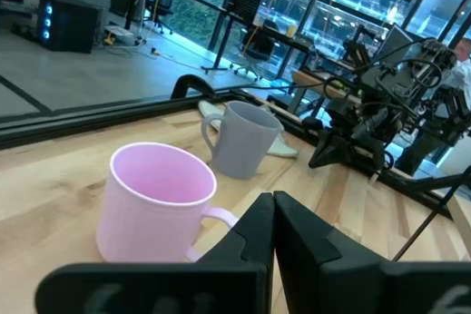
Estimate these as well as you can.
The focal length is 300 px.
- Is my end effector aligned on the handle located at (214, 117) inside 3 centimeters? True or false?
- False.
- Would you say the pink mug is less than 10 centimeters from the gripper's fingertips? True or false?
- False.
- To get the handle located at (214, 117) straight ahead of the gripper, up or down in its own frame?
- The gripper should go down.
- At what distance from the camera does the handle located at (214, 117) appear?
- Depth: 43 centimeters.
